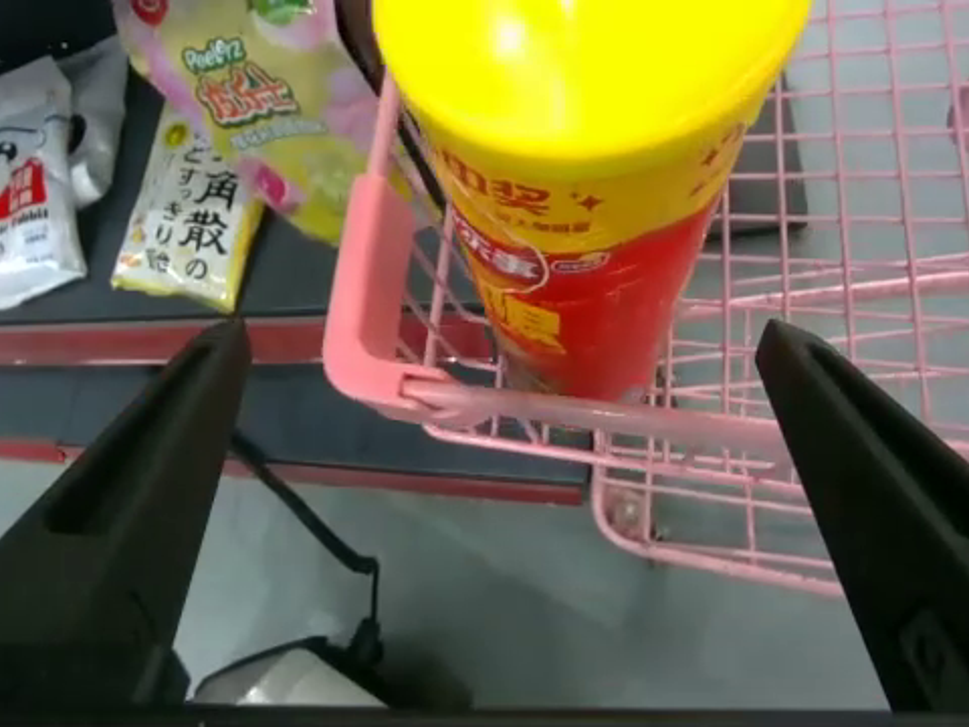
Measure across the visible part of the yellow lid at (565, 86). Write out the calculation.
True size ≈ 5.4 cm
Edges: (398, 86), (768, 86)
Size in the image = 768 - 398 = 370 px
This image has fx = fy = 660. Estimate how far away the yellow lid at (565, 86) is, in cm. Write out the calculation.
Distance from the camera = focal length · true size / size in the image = 660 · 5.4 / 370 = 9.6 cm
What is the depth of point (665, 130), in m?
0.092
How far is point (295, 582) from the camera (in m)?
0.939
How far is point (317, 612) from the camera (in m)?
0.917
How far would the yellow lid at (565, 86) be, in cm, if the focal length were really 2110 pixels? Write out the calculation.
Distance from the camera = focal length · true size / size in the image = 2110 · 5.4 / 370 = 30.8 cm
